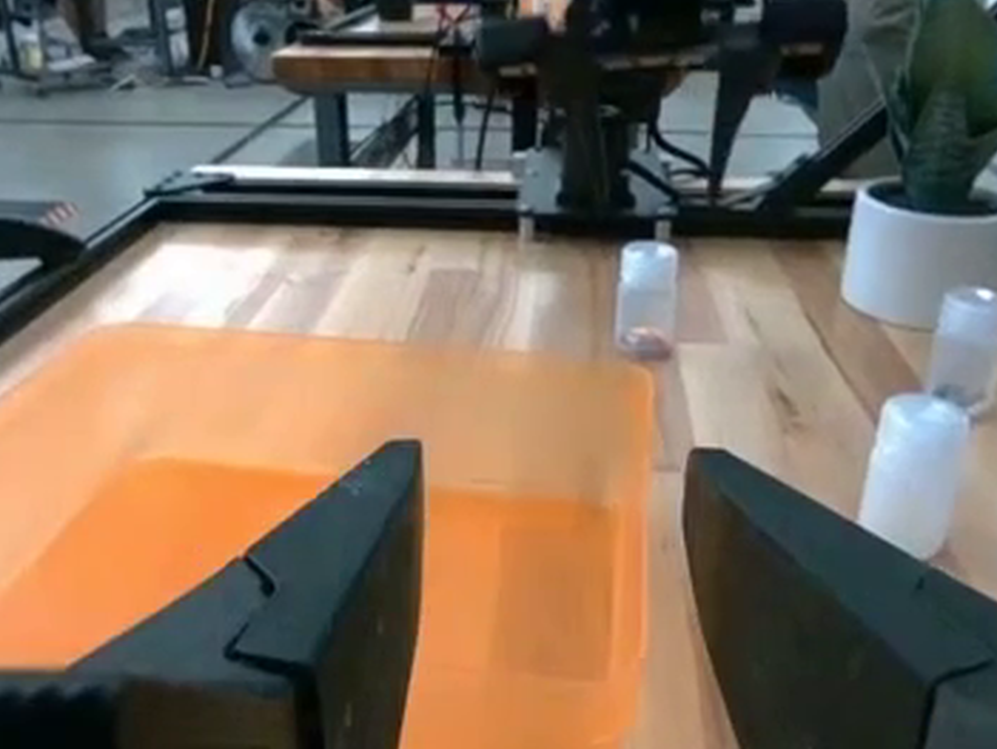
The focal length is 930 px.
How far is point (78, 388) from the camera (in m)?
0.405
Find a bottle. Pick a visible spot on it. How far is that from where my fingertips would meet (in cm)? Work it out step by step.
Where the fingertips would meet: at (568, 497), depth: about 11.0 cm
Bottle: at (921, 437), depth: about 35.3 cm
Ahead = object depth - fingertip depth = 35.3 - 11.0 = 24.3 cm
Right of the fingertips: about 15.8 cm
Down from the fingertips: about 2.0 cm
Distance = sqrt(ahead^2 + right^2 + down^2) = sqrt(24.3^2 + 15.8^2 + 2.0^2) = 29.1 cm
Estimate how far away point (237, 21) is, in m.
4.421
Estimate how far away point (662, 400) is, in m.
0.497
